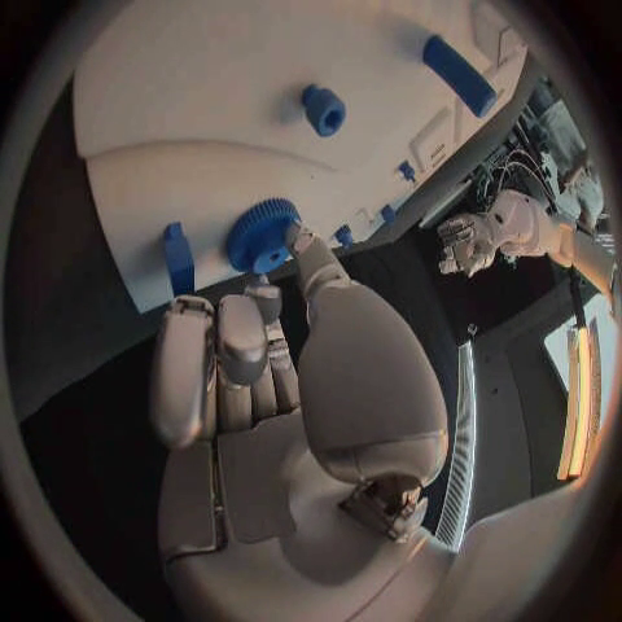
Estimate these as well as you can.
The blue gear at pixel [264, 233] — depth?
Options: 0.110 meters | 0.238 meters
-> 0.110 meters
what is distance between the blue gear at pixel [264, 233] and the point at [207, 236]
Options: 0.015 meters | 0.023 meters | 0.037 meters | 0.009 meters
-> 0.037 meters
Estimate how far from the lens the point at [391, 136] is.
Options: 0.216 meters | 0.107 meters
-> 0.107 meters
